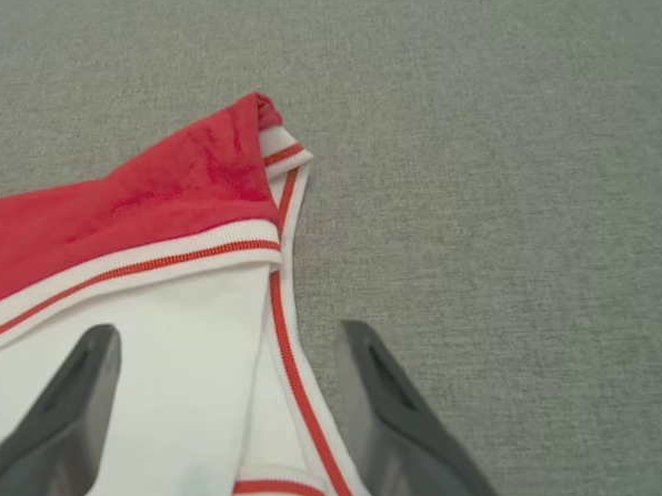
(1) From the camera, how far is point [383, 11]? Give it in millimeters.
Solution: 296 mm
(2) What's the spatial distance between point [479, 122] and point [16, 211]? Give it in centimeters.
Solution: 18.6 cm
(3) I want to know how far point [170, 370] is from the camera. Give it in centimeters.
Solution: 15.7 cm
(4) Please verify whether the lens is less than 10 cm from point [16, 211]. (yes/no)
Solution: No
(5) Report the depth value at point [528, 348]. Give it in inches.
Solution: 7.0 in
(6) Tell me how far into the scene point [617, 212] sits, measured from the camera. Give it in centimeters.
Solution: 21.2 cm
